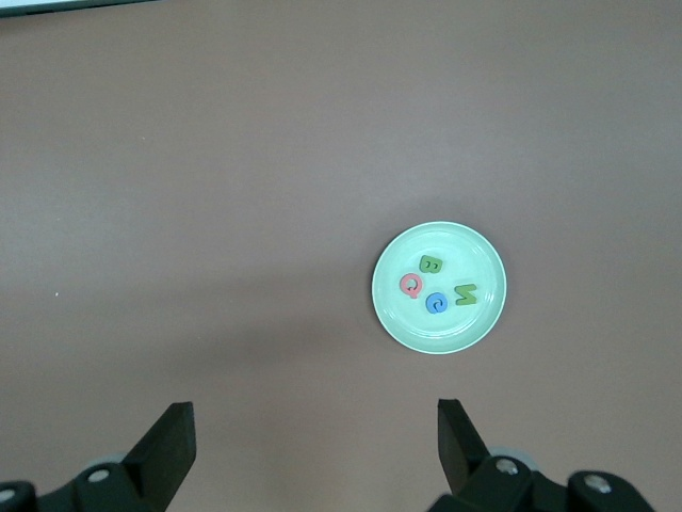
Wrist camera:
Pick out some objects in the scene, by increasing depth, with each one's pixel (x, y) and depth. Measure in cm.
green letter: [427, 264], 62.3 cm
green letter: [465, 291], 62.4 cm
mint green plate: [438, 287], 62.6 cm

